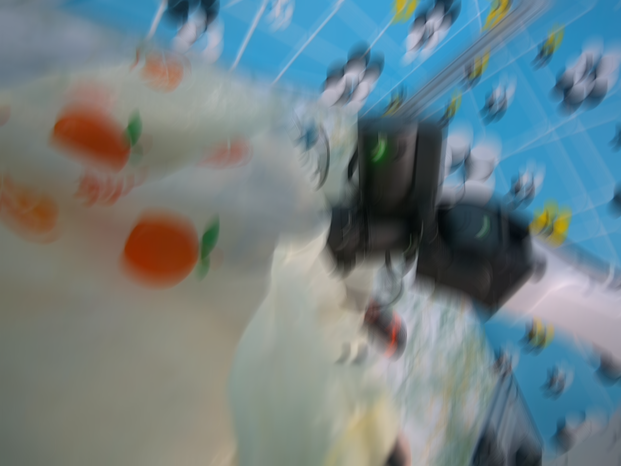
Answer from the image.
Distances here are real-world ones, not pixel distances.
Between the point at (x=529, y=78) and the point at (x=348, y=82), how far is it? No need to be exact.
424 mm
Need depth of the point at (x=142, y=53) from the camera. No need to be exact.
345 mm
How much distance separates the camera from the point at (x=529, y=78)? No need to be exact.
516 mm
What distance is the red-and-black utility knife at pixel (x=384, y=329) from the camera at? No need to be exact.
411 mm
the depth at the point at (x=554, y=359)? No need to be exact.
564 mm
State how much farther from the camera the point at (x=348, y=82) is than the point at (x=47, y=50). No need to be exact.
292 mm
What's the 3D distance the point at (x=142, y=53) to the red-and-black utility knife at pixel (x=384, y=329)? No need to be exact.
482 mm
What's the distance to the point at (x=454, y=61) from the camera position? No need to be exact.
601 mm
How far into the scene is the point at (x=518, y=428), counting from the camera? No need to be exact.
577 mm
